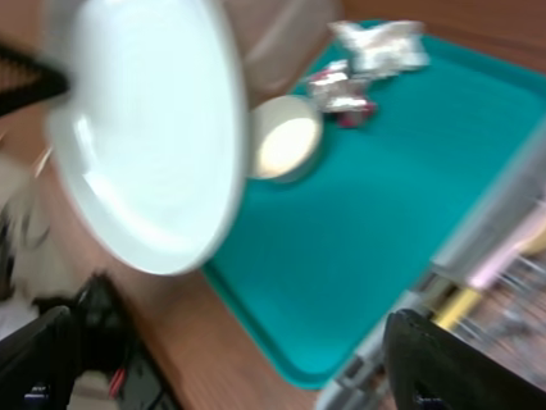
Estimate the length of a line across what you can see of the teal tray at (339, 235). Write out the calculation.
Real span ≈ 41.4 cm
Opposite edges: (247, 328), (487, 57)
Span in the image = √((487 − 247)² + (328 − 57)²) = 362 px
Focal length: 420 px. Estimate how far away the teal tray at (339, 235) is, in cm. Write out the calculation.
Depth = focal length × real span / span in the image = 420 × 41.4 / 362 = 48.0 cm
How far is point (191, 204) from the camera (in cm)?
23.4
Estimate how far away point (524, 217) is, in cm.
35.5
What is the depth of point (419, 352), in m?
0.08
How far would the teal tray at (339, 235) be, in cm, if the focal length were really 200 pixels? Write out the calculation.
Depth = focal length × real span / span in the image = 200 × 41.4 / 362 = 22.9 cm
